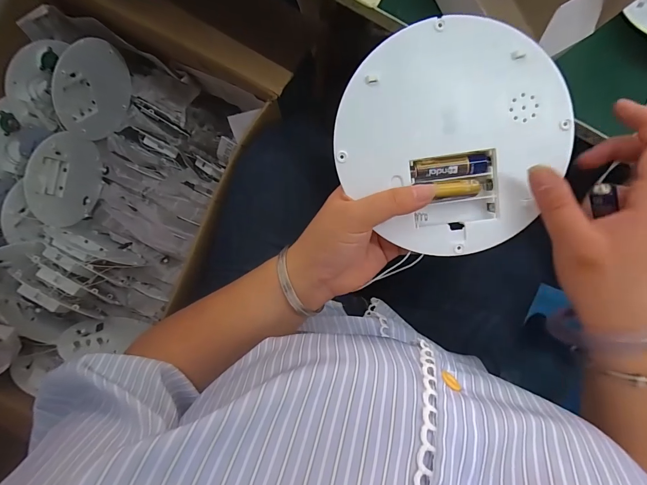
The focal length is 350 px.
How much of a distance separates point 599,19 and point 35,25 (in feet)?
2.10

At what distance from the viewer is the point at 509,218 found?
9.32 inches

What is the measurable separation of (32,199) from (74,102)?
15.4cm

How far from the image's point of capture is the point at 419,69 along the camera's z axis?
0.740 ft

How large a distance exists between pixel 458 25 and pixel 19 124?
60.5cm

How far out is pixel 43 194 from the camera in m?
0.51

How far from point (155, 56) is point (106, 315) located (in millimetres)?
430

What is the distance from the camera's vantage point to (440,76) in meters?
0.23

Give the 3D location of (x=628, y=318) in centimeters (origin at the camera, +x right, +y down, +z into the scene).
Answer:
(18.0, 4.5, 20.3)

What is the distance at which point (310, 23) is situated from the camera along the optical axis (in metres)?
0.52

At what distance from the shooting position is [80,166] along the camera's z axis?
1.862ft

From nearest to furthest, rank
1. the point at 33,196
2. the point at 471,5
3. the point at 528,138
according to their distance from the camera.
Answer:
1. the point at 528,138
2. the point at 471,5
3. the point at 33,196

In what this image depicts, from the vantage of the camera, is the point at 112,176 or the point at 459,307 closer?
the point at 459,307

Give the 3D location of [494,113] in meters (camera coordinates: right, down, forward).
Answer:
(0.112, -0.085, 0.227)

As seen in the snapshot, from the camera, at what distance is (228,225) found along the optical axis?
443 mm

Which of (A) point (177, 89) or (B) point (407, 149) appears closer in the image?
(B) point (407, 149)

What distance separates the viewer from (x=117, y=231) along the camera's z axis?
620 millimetres

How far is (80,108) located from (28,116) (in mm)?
72

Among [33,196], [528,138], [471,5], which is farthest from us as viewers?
[33,196]

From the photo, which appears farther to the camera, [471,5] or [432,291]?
[432,291]

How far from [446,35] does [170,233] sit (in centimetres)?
54.2

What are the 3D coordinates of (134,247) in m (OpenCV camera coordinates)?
(-0.344, 0.010, 0.629)

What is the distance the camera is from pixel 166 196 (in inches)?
24.51
